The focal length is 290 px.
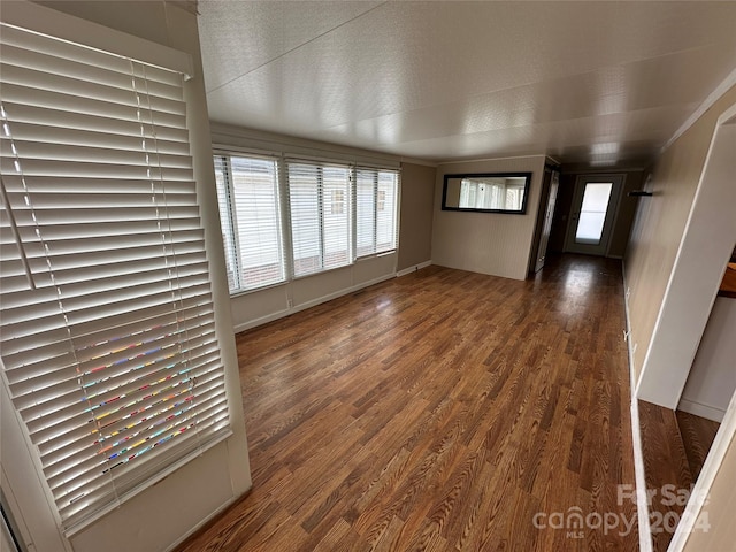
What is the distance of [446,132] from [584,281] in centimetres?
416

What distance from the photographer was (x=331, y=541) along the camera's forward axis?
1329 mm

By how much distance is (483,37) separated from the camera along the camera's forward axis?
1.20 meters

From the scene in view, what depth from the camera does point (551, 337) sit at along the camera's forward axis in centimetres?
322

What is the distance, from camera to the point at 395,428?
6.49 ft

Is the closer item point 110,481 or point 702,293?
point 110,481

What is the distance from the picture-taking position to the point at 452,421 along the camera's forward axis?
6.70 feet

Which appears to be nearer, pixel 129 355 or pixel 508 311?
pixel 129 355

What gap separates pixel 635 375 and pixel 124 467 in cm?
336

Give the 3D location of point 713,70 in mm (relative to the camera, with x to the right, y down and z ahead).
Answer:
(1793, -1065, 1508)

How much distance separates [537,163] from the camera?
15.5 ft

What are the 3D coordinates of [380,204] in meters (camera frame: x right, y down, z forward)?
(0.20, -1.20, 4.86)

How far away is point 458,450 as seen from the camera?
181 cm

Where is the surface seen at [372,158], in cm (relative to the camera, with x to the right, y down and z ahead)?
(6, -182, 449)

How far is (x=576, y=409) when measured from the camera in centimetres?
213

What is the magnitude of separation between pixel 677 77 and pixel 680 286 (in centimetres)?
123

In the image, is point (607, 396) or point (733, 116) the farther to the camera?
point (607, 396)

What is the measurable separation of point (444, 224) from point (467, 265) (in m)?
0.96

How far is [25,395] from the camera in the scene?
2.71 feet

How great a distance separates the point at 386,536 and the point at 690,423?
2212 mm

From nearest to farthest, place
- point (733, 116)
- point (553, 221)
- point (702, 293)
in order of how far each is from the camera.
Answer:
point (733, 116) → point (702, 293) → point (553, 221)

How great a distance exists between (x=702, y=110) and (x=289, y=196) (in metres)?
3.62

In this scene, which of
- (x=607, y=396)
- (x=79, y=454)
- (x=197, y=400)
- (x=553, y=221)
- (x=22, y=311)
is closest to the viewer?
(x=22, y=311)
